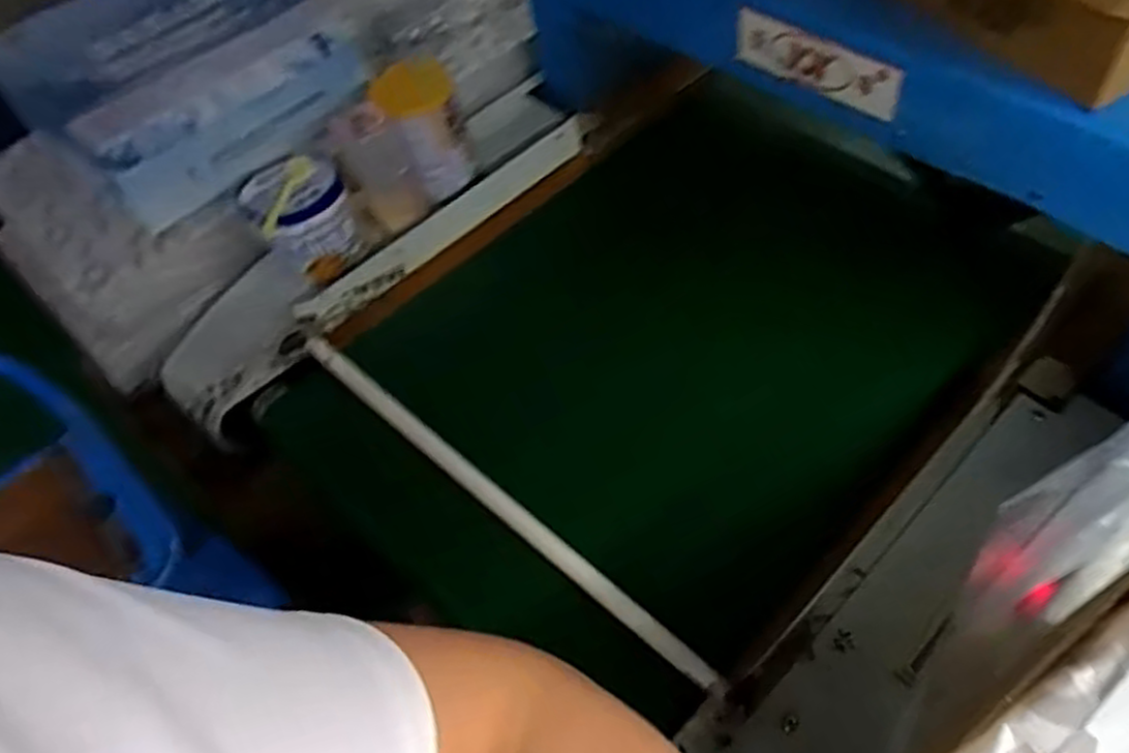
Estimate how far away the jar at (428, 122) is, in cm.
92.8
